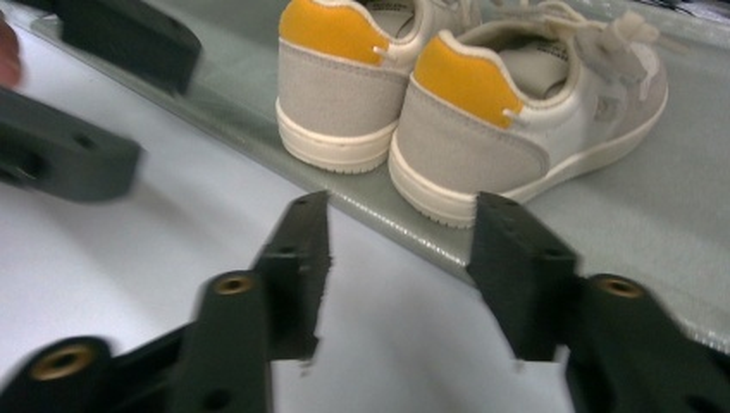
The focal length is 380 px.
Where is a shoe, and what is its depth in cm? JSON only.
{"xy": [536, 97], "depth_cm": 12.9}
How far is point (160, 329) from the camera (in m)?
0.137
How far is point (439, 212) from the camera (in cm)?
15.0
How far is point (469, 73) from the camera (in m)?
0.117
